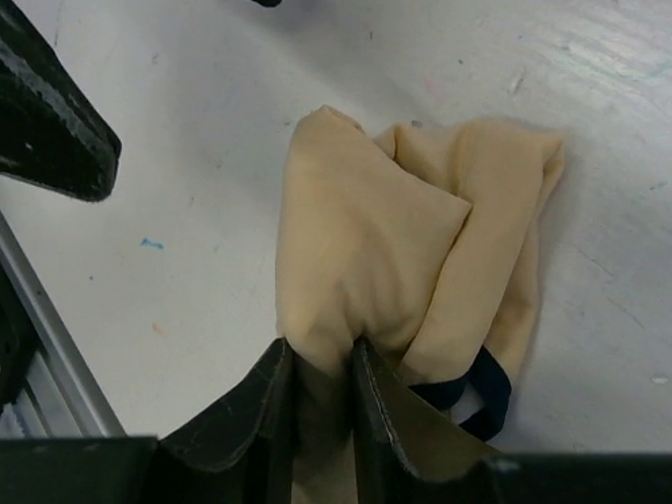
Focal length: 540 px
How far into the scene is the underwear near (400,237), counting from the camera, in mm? 127 mm
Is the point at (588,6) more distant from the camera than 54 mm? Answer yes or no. Yes
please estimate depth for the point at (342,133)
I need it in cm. 12.7 cm
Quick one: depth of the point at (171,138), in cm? 22.1 cm
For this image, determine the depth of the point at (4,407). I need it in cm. 30.3 cm
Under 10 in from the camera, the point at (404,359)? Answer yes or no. Yes
